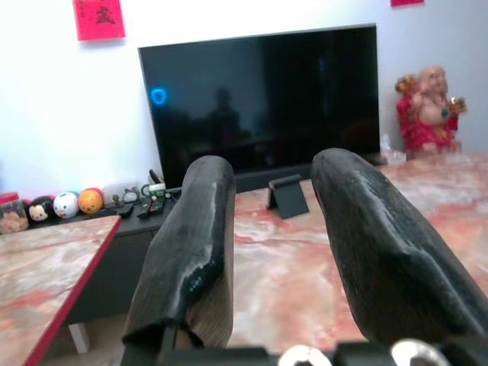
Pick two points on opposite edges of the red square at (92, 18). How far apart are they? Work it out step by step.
Real span ≈ 19.2 cm
Endpoints: (76, 20), (121, 17)
Span in the image = √((121 - 76)² + (20 - 17)²) = 45 px
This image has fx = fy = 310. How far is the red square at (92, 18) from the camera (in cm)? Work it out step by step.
Depth = focal length × real span / span in the image = 310 × 19.2 / 45 = 132.3 cm
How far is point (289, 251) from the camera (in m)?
0.508
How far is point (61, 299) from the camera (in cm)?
46.8
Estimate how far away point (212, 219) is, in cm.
6.4
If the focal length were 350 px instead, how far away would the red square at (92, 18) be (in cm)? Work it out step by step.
Depth = focal length × real span / span in the image = 350 × 19.2 / 45 = 149.3 cm
